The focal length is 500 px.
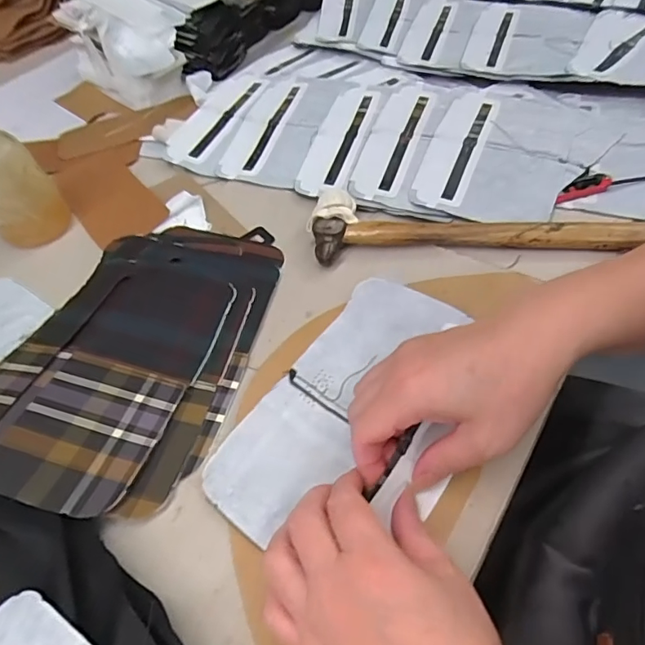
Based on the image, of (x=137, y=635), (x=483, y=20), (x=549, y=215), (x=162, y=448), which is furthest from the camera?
(x=483, y=20)

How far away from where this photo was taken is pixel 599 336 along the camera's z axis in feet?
0.84

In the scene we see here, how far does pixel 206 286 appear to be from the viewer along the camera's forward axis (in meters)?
0.42

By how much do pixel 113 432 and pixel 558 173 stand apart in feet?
1.41

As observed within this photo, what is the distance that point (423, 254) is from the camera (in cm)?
42.1

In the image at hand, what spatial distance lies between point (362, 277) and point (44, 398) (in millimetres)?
244

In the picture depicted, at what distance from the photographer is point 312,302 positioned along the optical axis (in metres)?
0.41

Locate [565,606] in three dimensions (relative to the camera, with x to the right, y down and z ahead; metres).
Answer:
(0.196, 0.225, 0.406)

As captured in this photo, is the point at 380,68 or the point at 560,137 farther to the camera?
the point at 380,68

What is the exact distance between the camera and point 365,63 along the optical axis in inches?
24.04

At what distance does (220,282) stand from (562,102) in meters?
0.42

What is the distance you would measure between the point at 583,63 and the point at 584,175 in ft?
0.66

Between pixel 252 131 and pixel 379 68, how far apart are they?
18.5 cm

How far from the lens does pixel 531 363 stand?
25.2cm

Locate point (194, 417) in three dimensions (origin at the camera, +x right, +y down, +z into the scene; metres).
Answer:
(-0.085, 0.063, 0.353)

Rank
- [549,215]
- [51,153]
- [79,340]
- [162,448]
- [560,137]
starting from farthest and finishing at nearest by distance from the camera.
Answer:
[51,153]
[560,137]
[549,215]
[79,340]
[162,448]

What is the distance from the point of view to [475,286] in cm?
37.8

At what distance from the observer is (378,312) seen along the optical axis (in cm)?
37.9

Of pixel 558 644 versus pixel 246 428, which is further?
pixel 558 644

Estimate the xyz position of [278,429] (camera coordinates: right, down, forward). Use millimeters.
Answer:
(-27, 68, 336)

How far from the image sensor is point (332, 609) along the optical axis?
0.23 meters

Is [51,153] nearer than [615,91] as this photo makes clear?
No

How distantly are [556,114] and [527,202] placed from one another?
14.5 centimetres
